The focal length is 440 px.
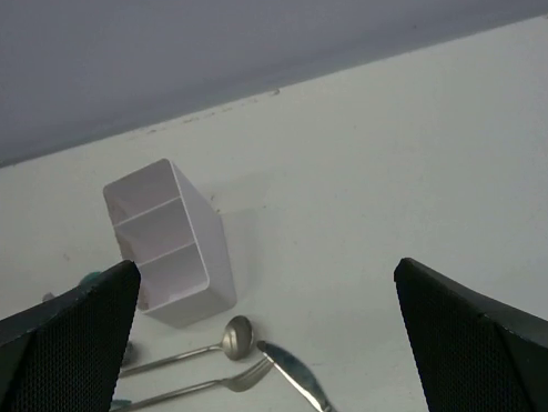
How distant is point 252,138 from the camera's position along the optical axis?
662 millimetres

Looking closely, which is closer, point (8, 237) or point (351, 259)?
point (351, 259)

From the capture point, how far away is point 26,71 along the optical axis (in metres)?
0.718

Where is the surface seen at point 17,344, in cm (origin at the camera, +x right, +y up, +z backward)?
(-4.7, -2.6, -7.9)

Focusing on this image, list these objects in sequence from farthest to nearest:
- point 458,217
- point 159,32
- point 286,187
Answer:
point 159,32 → point 286,187 → point 458,217

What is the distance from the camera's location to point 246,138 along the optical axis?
667 mm

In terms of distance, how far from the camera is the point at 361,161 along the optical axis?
0.571 metres

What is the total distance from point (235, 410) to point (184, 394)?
68 millimetres

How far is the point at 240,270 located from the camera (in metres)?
0.553

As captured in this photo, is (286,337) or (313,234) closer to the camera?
(286,337)

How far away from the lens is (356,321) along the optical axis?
0.468 m

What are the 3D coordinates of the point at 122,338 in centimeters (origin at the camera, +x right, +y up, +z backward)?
(-4.6, -4.0, -13.2)

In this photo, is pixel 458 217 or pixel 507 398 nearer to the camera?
pixel 507 398

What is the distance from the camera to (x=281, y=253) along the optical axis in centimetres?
54.4

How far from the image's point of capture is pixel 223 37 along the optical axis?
0.659m

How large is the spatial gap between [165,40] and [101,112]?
220mm

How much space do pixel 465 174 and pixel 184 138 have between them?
0.432 meters

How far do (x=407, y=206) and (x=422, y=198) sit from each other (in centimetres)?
1.9

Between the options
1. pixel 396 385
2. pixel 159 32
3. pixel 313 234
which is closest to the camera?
pixel 396 385

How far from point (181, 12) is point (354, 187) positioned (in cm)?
35.2

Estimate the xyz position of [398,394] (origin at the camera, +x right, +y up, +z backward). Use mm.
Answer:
(120, -182, -418)

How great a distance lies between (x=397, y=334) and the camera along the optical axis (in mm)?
446

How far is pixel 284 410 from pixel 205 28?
52.6 centimetres
